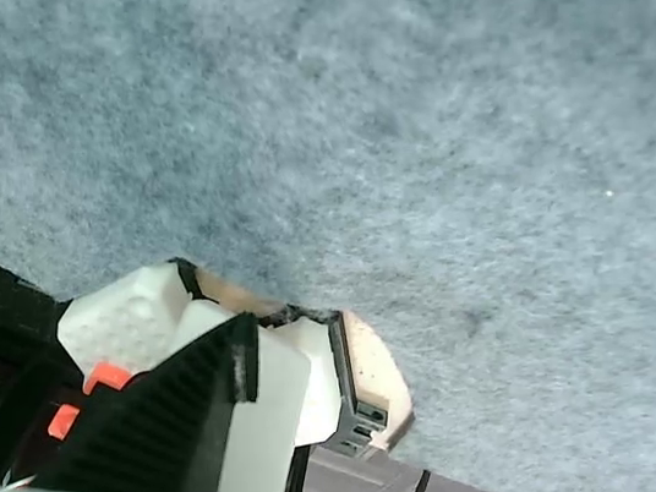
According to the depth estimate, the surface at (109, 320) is 0.196 meters from the camera.
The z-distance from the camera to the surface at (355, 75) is 0.128 meters.
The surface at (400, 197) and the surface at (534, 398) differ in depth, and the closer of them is the surface at (400, 197).
